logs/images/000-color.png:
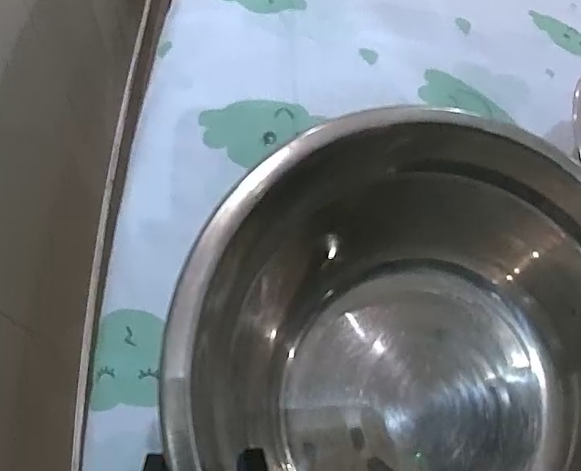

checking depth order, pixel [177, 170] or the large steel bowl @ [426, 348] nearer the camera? large steel bowl @ [426, 348]
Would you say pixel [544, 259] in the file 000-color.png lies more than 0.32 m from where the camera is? no
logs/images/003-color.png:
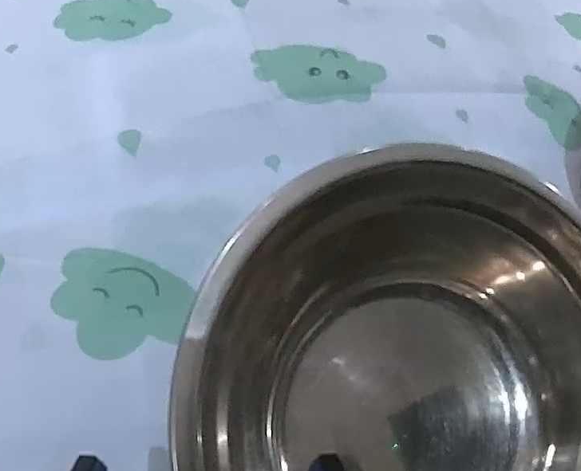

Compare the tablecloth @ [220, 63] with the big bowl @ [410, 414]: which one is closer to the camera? big bowl
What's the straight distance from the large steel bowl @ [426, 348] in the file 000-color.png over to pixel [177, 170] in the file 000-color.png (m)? 0.138
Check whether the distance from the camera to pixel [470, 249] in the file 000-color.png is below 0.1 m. no
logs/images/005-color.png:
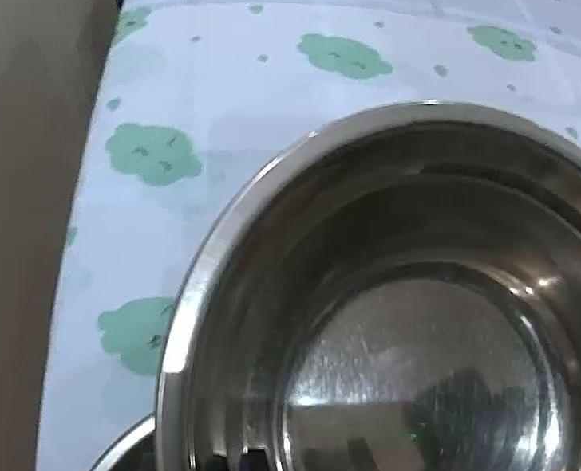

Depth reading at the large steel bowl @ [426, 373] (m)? 0.162
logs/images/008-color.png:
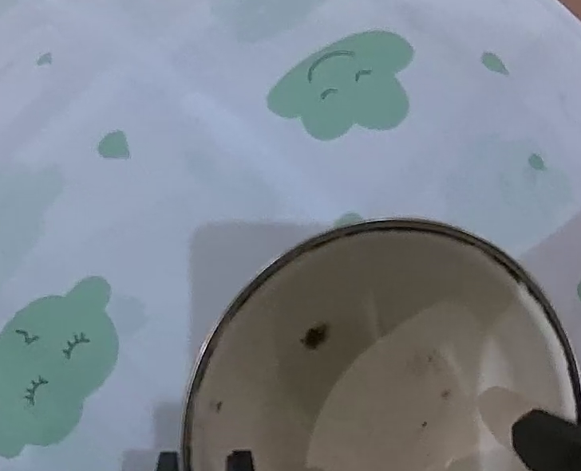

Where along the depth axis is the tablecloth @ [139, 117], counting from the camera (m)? 0.175
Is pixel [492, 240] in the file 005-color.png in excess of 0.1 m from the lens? yes
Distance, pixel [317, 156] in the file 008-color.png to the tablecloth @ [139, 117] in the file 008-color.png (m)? 0.067
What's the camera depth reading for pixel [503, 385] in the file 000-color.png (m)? 0.174
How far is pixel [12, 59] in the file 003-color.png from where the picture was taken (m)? 0.240
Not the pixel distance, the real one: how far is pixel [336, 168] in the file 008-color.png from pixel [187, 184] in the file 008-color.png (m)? 0.053
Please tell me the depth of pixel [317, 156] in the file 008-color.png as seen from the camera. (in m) 0.177
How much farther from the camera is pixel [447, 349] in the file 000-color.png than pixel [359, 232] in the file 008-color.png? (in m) 0.060
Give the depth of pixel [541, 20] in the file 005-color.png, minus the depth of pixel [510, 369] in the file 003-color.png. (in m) 0.222
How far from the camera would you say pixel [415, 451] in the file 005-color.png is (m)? 0.153
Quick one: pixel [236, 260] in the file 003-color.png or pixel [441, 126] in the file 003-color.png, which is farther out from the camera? pixel [441, 126] in the file 003-color.png
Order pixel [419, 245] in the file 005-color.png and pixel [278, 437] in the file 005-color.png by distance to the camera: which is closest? pixel [278, 437] in the file 005-color.png
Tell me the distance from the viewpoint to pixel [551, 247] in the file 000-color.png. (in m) 0.172
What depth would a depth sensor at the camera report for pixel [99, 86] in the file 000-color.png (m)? 0.877
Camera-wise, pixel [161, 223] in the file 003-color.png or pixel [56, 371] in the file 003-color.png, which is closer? pixel [56, 371] in the file 003-color.png
